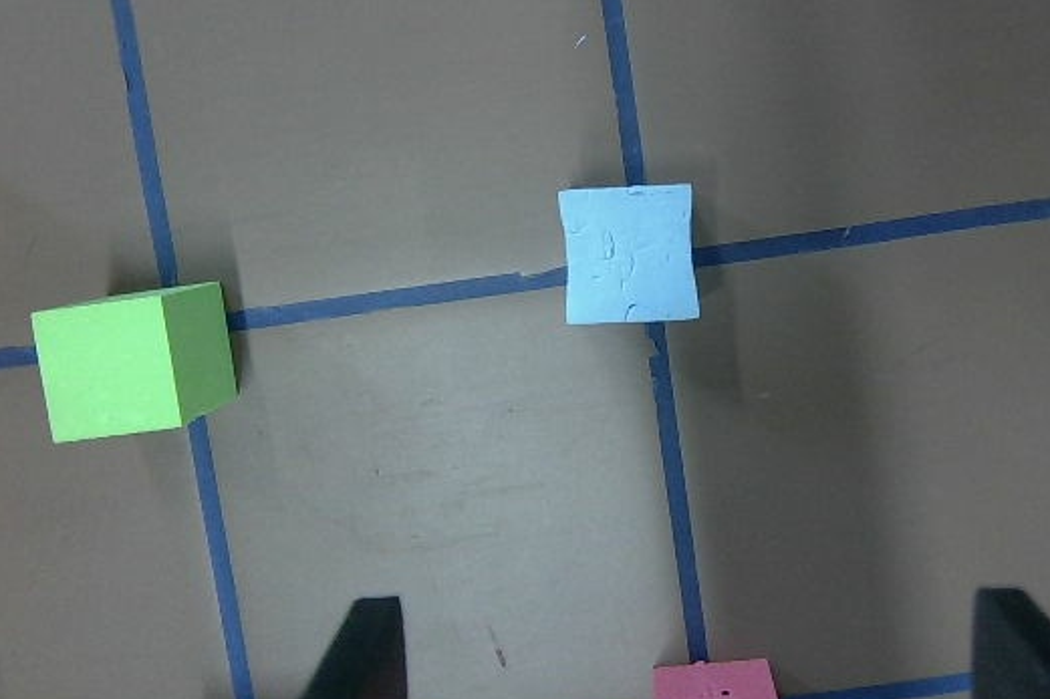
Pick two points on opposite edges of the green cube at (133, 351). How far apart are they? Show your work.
Actual span ≈ 6.3 cm
Edges: (125, 294), (145, 430)
Span in the image = √((145 - 125)² + (430 - 294)²) = 137 px
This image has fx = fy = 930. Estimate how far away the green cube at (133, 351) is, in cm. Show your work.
Depth = focal length · actual span / span in the image = 930 · 6.3 / 137 = 42.8 cm
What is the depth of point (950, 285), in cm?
46.7
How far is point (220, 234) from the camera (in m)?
0.476
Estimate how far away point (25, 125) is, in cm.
47.4
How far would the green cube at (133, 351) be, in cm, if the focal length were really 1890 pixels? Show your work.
Depth = focal length · actual span / span in the image = 1890 · 6.3 / 137 = 86.9 cm
